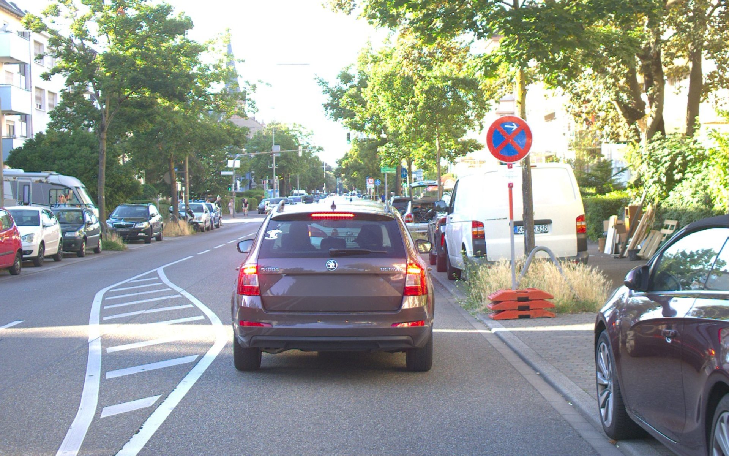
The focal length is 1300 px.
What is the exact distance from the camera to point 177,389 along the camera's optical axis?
10.4 meters

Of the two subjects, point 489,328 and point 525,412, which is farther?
point 489,328

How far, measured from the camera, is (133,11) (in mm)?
40426

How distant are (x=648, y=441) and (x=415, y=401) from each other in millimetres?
2436

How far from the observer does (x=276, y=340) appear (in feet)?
33.7

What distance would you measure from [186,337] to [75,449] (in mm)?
6259

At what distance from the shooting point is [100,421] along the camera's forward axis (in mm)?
8840

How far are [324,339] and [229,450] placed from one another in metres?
2.39

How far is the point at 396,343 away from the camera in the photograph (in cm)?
1019

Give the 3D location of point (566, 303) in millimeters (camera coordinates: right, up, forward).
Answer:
(2608, -1018, 16620)

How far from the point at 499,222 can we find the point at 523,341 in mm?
6055

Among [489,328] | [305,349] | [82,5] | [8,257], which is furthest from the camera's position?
[82,5]

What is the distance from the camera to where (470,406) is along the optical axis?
9653mm

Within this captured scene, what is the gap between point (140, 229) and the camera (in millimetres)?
47944

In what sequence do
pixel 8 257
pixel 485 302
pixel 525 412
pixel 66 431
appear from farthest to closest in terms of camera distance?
pixel 8 257 > pixel 485 302 > pixel 525 412 > pixel 66 431

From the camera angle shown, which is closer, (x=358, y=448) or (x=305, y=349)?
(x=358, y=448)

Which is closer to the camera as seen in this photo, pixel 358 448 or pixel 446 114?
pixel 358 448

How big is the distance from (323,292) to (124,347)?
3.71 metres

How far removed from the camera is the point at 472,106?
36422 millimetres

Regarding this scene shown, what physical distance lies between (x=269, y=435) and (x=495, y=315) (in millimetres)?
8762

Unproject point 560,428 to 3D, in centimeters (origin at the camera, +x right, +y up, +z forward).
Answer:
(132, -135, 863)

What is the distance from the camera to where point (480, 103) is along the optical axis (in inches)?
1506

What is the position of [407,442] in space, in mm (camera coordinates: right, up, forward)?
(283, -1362, 8144)
